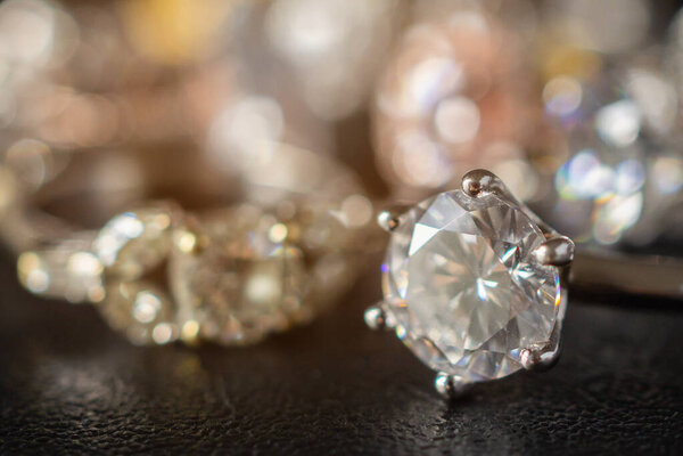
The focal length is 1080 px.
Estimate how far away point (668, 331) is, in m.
0.05
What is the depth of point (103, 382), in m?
0.04
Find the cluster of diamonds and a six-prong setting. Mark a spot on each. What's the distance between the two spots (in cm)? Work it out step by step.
Cluster of diamonds: at (198, 271), depth ≈ 4.3 cm
Six-prong setting: at (475, 284), depth ≈ 3.8 cm
Difference across the image ≈ 1.0 cm
Depth difference = 4.3 − 3.8 = 0.5 cm
Distance = √(difference across the image² + depth difference²) = √(1.0² + 0.5²) = 1.1 cm
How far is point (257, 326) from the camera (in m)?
0.04
